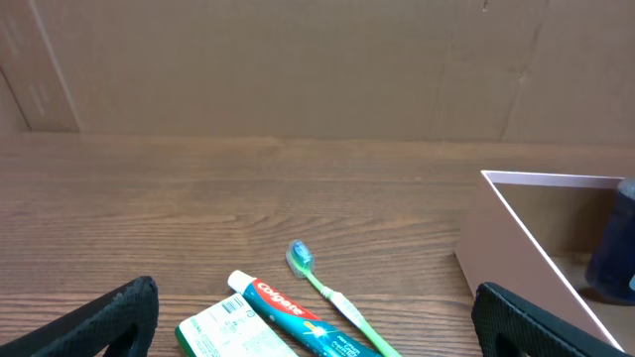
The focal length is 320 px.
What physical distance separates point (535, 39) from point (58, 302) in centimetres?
73.4

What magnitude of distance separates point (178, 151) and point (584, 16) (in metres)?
0.71

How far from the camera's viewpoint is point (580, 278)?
327 mm

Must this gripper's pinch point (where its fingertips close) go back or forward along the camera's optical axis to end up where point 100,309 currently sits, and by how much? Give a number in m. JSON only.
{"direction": "back", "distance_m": 0.024}

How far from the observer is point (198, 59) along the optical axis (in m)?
0.54

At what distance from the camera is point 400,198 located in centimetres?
44.9

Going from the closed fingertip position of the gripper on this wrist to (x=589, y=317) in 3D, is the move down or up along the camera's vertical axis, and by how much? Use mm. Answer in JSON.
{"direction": "down", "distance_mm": 40}

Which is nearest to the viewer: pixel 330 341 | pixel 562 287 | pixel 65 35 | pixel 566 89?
pixel 562 287

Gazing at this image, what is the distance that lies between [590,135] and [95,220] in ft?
2.79

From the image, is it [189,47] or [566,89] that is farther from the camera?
[566,89]

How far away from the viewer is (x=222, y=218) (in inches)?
15.76

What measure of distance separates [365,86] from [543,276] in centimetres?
43.2

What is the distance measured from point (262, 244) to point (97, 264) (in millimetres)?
168

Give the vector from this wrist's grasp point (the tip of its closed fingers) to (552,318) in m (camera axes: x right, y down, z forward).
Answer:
(0.053, -0.003, -0.025)

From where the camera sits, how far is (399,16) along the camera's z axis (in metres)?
0.51

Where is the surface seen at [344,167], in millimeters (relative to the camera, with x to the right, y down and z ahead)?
(43, -21, 525)

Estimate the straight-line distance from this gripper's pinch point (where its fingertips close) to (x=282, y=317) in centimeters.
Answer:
18.7

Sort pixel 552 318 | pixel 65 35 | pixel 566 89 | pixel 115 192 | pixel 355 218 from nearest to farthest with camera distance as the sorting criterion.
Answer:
pixel 552 318
pixel 355 218
pixel 115 192
pixel 65 35
pixel 566 89

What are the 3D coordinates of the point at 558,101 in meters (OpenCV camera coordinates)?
(0.444, -0.145, 0.590)

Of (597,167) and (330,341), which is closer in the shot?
(330,341)

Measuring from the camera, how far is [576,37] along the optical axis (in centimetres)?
53.2

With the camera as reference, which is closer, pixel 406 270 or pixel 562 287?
pixel 562 287

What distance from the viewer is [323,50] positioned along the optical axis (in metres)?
0.54

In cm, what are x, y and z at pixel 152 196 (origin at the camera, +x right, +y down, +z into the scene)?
(-22.6, 2.3, 43.7)

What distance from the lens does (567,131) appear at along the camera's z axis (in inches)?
24.44

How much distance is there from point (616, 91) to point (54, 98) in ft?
3.35

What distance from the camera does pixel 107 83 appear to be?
0.56 m
